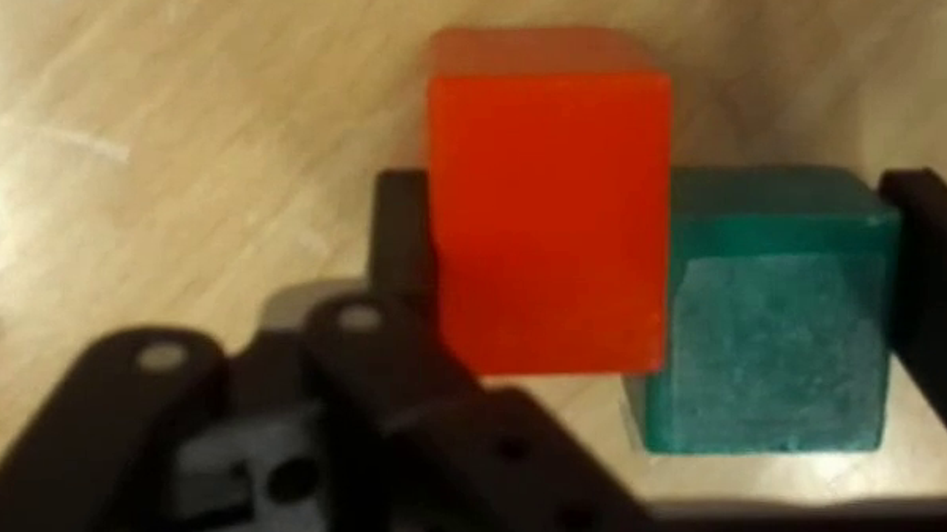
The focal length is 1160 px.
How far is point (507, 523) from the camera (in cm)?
8.4
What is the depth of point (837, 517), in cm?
9.4
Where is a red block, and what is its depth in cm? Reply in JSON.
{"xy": [550, 100], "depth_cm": 13.0}
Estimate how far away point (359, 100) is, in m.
0.162
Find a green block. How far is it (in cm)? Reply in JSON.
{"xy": [774, 379], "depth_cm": 14.9}
